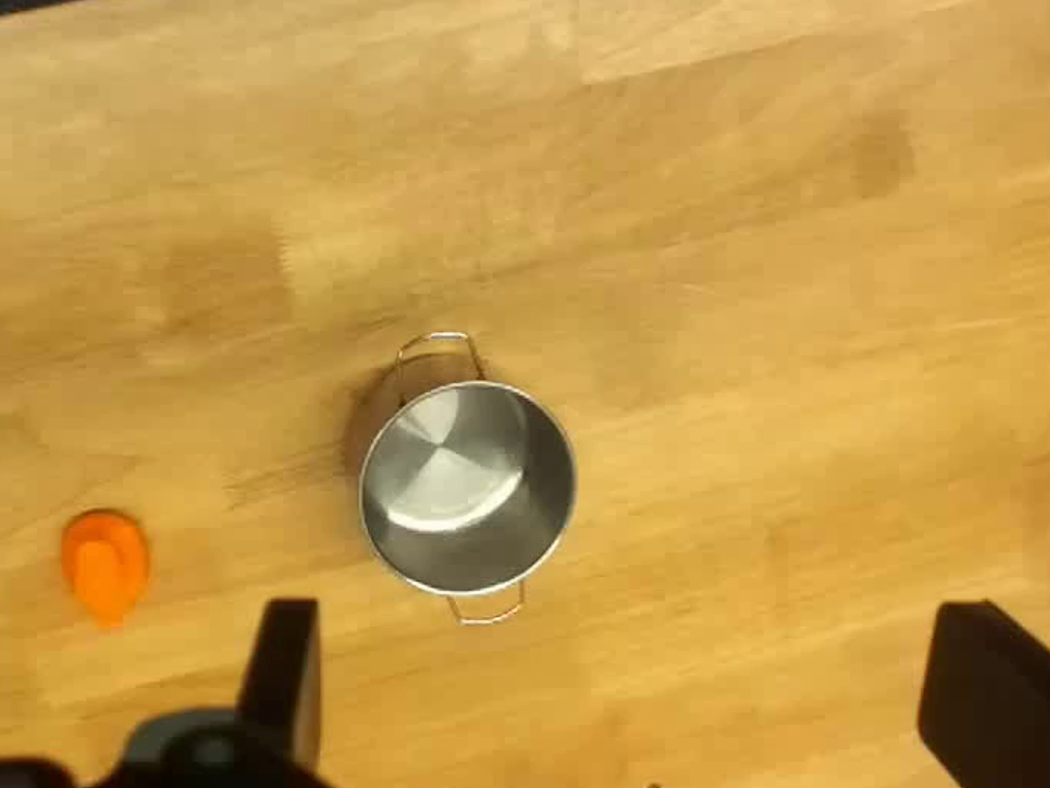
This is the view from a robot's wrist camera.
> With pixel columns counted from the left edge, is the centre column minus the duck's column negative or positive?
Positive
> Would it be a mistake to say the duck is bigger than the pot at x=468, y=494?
Yes
